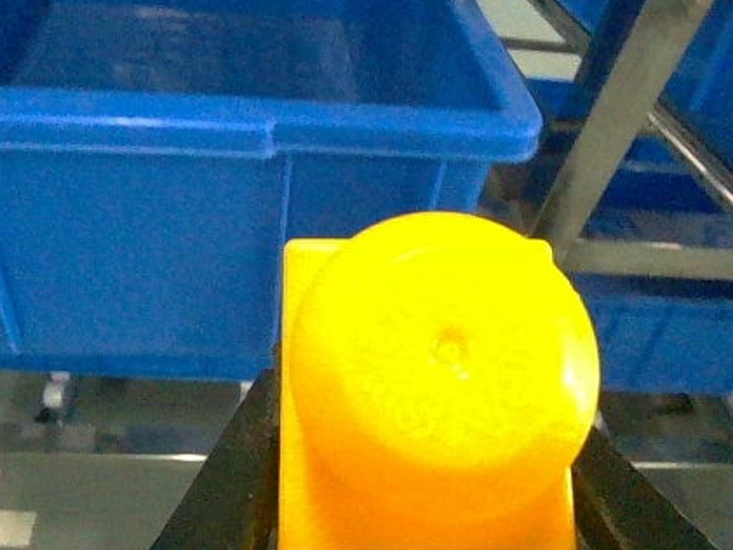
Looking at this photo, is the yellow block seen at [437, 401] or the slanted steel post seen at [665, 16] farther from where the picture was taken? The slanted steel post, I'd say.
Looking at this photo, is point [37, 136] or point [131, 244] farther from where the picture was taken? Point [131, 244], I'd say.
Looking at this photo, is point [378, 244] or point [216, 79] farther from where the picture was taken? Point [216, 79], I'd say.
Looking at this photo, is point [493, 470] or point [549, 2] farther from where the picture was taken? Point [549, 2], I'd say.
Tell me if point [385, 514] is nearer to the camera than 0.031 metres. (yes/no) No
